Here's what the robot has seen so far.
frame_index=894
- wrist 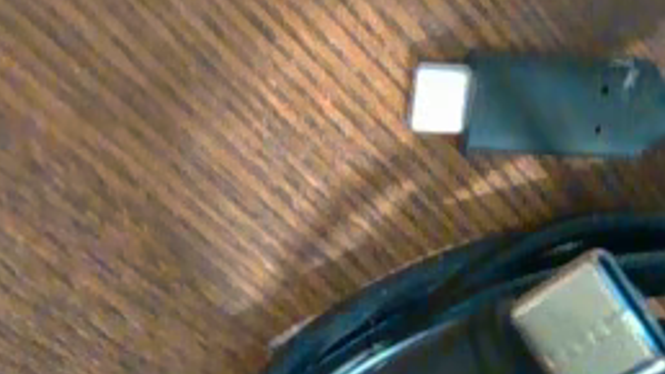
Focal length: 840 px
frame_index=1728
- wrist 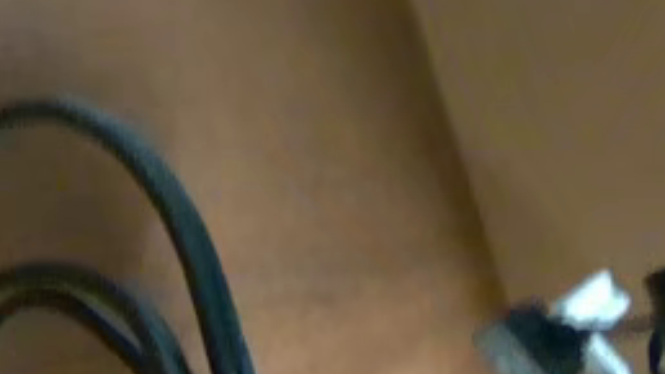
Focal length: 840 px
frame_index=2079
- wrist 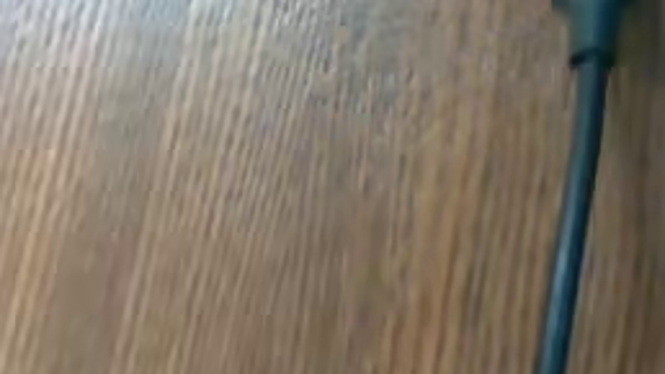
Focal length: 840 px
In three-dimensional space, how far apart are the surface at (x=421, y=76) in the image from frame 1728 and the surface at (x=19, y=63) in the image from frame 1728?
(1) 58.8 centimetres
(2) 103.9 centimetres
(1) 58.8 centimetres
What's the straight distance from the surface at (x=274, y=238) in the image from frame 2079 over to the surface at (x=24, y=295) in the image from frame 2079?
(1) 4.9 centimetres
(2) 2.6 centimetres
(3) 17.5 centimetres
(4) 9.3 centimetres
(1) 4.9 centimetres
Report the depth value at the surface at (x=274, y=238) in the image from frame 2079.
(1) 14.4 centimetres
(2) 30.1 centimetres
(1) 14.4 centimetres
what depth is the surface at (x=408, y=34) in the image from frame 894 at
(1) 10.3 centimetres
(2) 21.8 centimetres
(1) 10.3 centimetres
